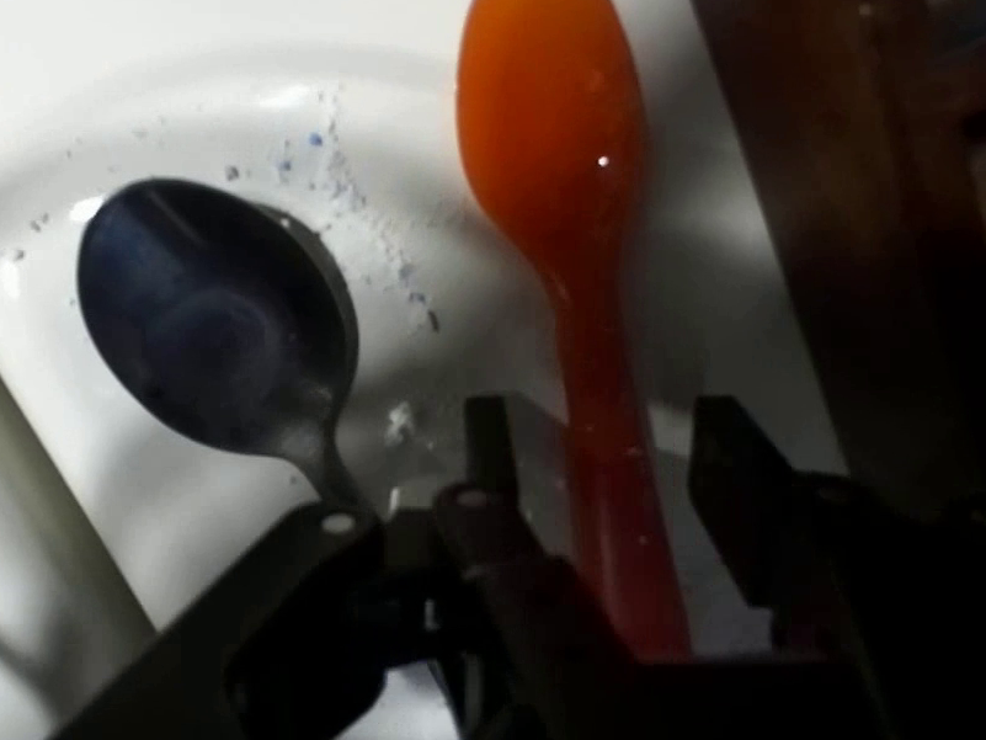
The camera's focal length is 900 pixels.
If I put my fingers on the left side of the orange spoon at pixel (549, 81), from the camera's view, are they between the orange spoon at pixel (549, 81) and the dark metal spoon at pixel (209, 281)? yes
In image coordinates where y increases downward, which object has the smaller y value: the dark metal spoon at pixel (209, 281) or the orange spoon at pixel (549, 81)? the orange spoon
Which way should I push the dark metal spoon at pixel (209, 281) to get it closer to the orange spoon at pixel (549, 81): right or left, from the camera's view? right
